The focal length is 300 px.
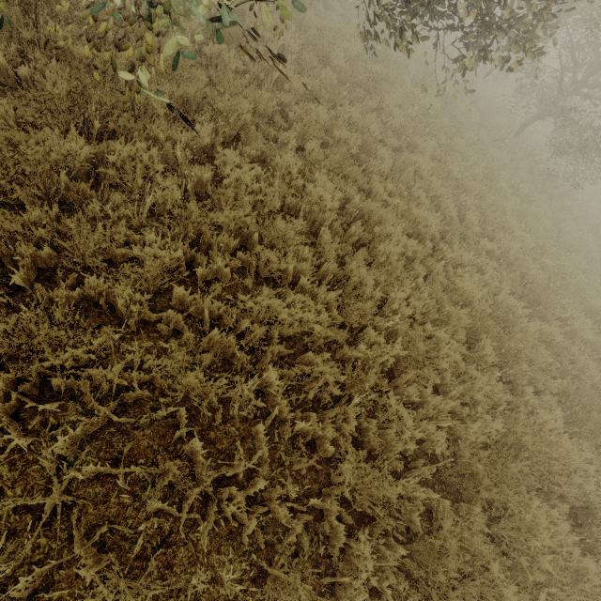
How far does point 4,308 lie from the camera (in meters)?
2.62

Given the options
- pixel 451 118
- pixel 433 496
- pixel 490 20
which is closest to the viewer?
pixel 433 496

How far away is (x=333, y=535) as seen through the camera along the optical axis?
2.82 metres

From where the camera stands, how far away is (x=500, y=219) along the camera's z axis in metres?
7.97

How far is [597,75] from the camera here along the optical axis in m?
14.2

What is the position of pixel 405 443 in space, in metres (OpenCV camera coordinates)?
(1.23, 1.69, 3.54)

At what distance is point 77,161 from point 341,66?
7.75 metres

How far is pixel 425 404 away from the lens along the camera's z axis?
3984 mm

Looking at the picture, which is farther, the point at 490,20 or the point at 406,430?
the point at 490,20

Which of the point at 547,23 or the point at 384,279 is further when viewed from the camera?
the point at 547,23

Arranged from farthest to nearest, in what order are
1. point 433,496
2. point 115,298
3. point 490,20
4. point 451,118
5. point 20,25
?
point 451,118 > point 490,20 > point 20,25 > point 433,496 > point 115,298

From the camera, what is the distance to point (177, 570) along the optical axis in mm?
2291

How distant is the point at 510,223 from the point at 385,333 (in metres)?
6.29

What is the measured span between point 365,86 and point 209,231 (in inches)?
319

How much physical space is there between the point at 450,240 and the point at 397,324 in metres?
3.64

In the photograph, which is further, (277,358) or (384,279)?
(384,279)

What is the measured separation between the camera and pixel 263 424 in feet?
10.2

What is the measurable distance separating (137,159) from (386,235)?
3.88 metres

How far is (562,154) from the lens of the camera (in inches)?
473

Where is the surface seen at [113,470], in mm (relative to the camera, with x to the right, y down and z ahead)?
(-1405, 1271, 2254)

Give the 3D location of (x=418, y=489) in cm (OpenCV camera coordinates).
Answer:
(128, 205, 325)

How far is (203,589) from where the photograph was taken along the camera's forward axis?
90.7 inches

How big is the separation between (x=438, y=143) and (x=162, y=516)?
1135 centimetres
